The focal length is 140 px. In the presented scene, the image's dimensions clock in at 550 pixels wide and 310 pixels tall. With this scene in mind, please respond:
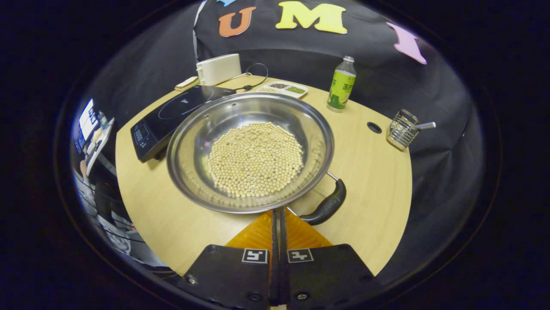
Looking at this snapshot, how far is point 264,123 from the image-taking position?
277 millimetres

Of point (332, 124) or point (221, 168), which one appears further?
point (332, 124)

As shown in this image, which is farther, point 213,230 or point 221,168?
point 221,168

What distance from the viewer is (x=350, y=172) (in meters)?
0.24

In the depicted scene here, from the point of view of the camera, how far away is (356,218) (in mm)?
182

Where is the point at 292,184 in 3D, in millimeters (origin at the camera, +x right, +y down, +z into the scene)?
(25, 45, 199)

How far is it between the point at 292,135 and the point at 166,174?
11.42 inches

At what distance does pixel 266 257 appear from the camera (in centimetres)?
6.2

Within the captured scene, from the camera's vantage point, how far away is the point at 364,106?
438 millimetres

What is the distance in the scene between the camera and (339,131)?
1.074 feet

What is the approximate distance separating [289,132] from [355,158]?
16.0 cm

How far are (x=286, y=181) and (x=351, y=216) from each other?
0.432 ft

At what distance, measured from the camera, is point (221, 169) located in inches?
8.69

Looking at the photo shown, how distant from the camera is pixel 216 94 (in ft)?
1.15

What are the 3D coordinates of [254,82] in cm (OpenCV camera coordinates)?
(-9.7, -38.7, 53.2)

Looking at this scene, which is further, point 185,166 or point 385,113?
point 385,113

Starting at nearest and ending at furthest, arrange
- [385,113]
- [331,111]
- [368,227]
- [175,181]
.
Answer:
[175,181]
[368,227]
[331,111]
[385,113]

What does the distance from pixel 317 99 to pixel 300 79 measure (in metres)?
0.26

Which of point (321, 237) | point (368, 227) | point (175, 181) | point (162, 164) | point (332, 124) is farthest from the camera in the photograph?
point (332, 124)

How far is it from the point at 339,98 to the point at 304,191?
0.35m

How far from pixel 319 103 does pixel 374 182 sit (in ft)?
1.10

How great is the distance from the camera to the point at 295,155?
0.780 ft

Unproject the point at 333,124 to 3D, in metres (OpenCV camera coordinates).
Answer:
(0.160, -0.107, 0.347)
